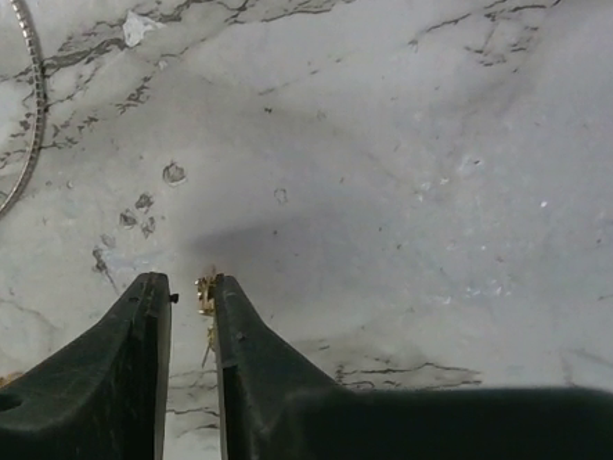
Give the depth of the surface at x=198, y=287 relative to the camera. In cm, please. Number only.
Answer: 16.6
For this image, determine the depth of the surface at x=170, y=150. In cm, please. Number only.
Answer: 15.2
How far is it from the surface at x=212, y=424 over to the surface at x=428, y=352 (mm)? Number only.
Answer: 69
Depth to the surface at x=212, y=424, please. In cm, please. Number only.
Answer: 18.6
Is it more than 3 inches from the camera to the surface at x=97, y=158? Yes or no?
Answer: Yes.
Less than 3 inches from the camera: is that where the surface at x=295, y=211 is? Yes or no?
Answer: No.
